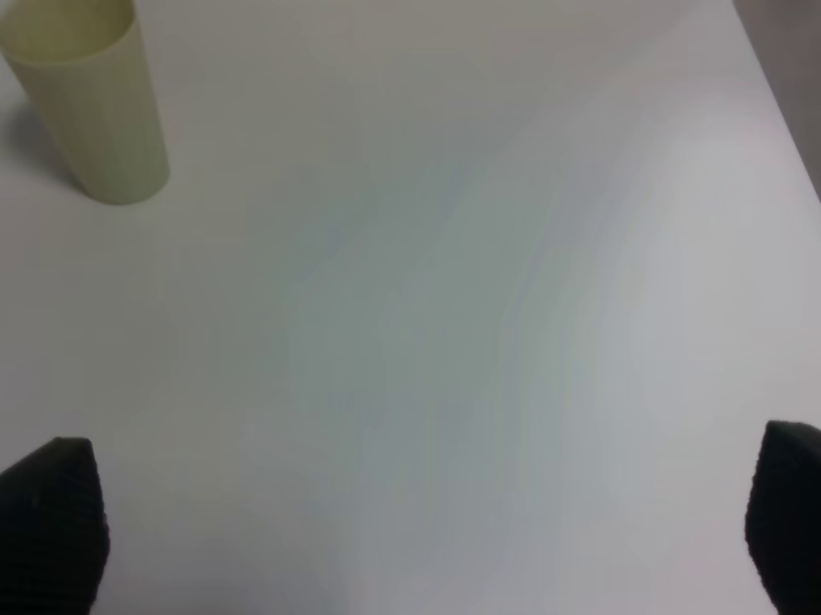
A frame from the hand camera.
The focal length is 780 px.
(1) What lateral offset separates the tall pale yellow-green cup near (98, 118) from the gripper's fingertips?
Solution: 15.5 cm left
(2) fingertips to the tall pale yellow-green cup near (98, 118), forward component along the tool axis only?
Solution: 31.8 cm
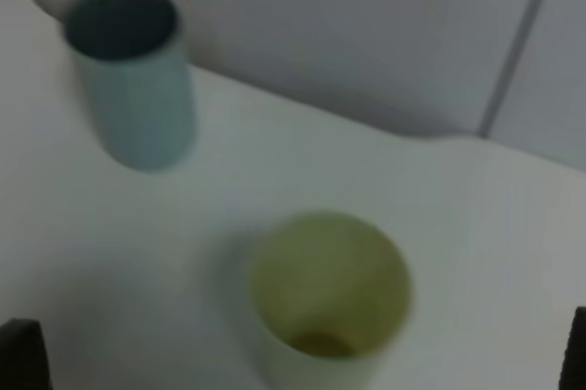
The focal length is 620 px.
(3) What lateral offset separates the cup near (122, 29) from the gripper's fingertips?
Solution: 10.3 cm left
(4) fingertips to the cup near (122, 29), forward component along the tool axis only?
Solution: 32.5 cm
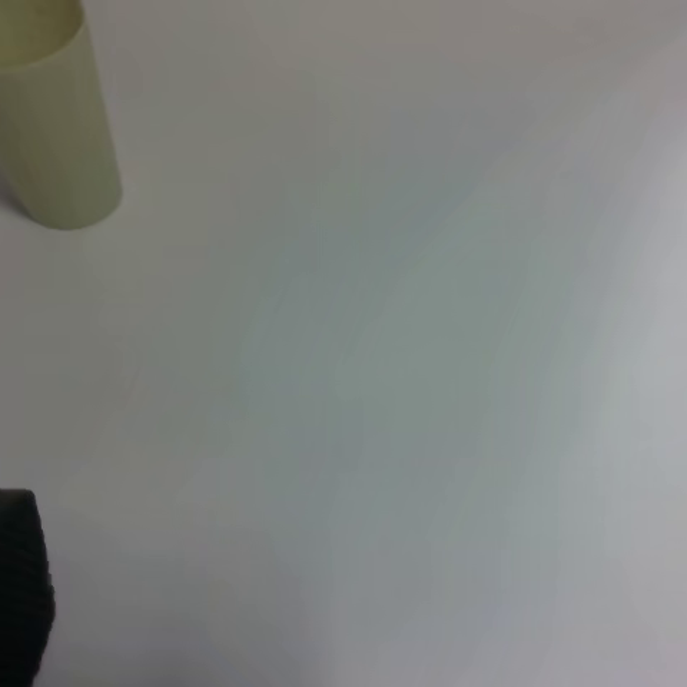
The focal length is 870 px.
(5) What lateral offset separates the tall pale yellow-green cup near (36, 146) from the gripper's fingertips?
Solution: 16.0 cm left
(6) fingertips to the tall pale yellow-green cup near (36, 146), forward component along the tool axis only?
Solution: 32.2 cm
